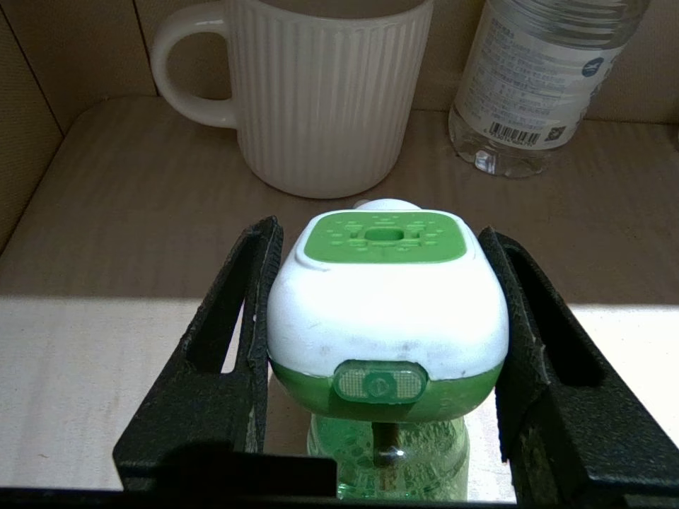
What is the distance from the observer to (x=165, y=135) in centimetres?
27.2

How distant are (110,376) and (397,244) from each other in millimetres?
146

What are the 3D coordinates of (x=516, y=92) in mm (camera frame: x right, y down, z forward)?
(88, -80, 225)

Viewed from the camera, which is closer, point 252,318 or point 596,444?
point 596,444

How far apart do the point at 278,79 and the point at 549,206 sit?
0.17 meters

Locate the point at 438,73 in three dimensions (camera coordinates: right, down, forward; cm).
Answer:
(6.2, -11.2, 28.2)

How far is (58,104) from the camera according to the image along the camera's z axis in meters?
0.26

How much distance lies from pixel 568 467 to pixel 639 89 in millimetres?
313

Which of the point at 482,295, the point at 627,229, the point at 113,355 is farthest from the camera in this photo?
the point at 627,229

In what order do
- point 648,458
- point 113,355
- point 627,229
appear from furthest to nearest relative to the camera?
1. point 627,229
2. point 113,355
3. point 648,458

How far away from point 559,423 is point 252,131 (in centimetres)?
19.4

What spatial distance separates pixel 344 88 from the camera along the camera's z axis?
0.20m

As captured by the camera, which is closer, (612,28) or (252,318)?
(252,318)

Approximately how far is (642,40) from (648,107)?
5.5 centimetres

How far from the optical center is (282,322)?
0.08 m

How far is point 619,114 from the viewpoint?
30.9 centimetres

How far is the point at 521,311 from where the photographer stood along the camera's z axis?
8.6cm

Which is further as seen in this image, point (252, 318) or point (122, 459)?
point (252, 318)

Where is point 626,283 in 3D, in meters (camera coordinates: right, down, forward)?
(0.144, 0.015, 0.227)

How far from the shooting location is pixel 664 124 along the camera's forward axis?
12.44 inches

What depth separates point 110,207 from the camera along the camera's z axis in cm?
23.6

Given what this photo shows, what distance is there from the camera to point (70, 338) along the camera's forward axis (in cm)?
19.0

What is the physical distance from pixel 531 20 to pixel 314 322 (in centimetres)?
19.0
